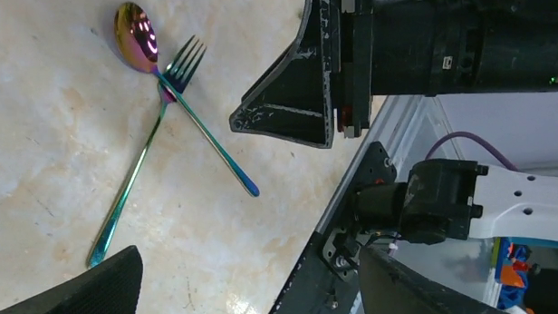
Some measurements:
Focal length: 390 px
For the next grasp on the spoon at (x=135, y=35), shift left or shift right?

left

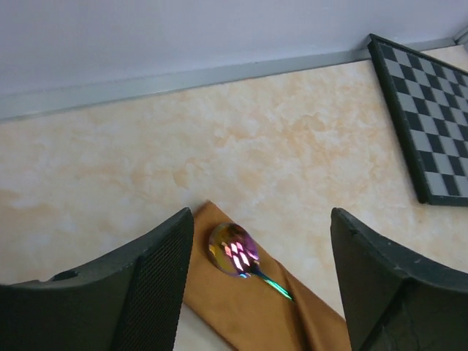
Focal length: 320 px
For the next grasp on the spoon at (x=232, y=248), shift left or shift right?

left

